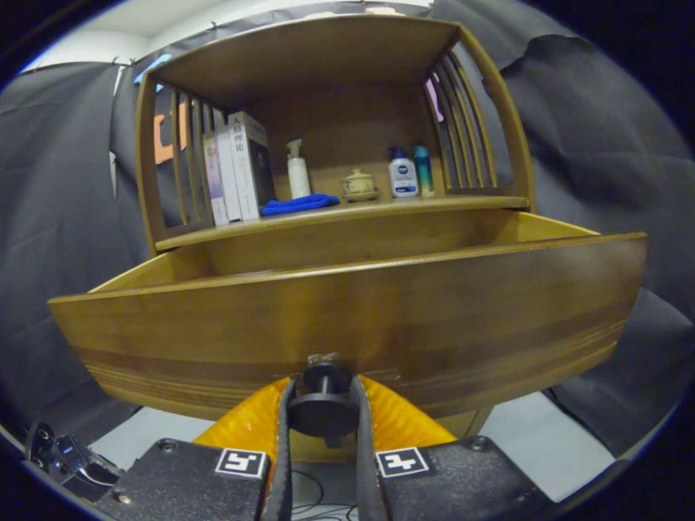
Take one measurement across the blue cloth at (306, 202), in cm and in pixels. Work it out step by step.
True span ~ 17.2 cm
Edges: (263, 209), (338, 198)
Apparent span = sqrt((338 - 263)**2 + (209 - 198)**2) = 76 px
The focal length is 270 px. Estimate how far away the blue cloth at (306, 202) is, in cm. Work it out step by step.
Depth = focal length * true span / apparent span = 270 * 17.2 / 76 = 61.1 cm
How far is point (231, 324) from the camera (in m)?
0.144
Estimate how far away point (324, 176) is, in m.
0.670
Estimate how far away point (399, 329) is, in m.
0.139
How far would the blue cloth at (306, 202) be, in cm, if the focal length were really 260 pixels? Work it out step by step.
Depth = focal length * true span / apparent span = 260 * 17.2 / 76 = 58.8 cm
